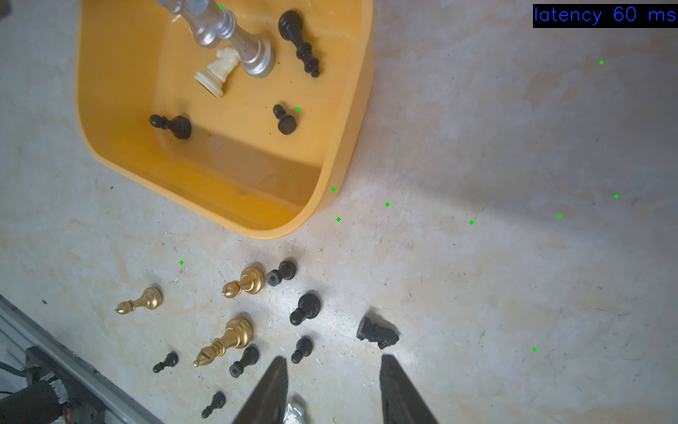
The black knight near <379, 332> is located 10.4 centimeters from the end effector's fingertips.
